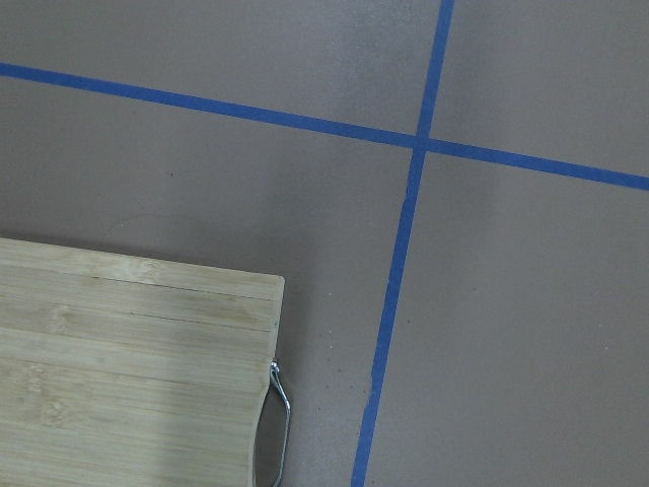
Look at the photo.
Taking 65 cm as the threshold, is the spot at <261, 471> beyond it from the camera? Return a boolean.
false
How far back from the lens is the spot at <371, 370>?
about 36.3 cm
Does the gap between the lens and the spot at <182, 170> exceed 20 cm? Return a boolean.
true
